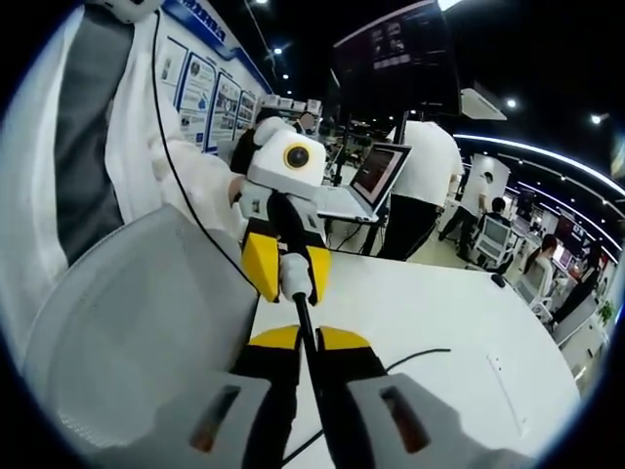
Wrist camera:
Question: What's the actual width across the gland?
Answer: Roughly 19 millimeters.

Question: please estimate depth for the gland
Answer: Roughly 131 millimeters.

